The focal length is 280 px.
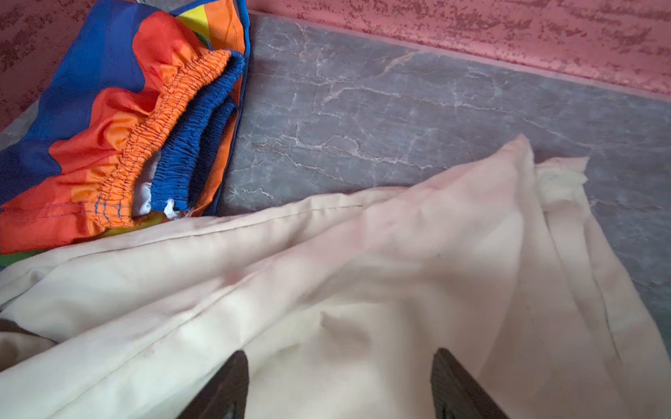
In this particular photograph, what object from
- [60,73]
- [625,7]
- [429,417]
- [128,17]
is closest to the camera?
[429,417]

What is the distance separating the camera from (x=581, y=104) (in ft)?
0.76

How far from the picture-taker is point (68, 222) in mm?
200

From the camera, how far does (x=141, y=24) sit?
0.28 metres

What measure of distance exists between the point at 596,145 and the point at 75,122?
45.0 cm

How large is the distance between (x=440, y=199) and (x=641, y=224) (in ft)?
0.45

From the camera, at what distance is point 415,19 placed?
296 mm

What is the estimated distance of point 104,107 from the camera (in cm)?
22.4

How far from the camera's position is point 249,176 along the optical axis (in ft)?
0.84

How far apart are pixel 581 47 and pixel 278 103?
281 mm

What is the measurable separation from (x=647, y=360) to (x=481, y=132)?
0.17 metres

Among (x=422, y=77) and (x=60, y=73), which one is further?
(x=60, y=73)

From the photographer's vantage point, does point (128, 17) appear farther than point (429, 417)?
Yes

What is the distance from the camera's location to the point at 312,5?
1.155 ft

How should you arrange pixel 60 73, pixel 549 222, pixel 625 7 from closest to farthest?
pixel 549 222
pixel 625 7
pixel 60 73

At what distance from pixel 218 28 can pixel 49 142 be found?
0.693 feet

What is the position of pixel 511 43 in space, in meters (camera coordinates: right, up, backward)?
(0.171, 0.150, -0.267)

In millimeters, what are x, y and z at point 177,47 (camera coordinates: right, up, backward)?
(-146, 140, -254)

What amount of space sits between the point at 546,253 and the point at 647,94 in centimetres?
17.0

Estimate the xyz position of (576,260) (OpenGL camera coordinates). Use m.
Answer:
(0.155, -0.030, -0.178)

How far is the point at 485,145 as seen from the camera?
229mm

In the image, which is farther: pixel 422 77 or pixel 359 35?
pixel 359 35

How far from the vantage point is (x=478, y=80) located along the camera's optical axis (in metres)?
0.26
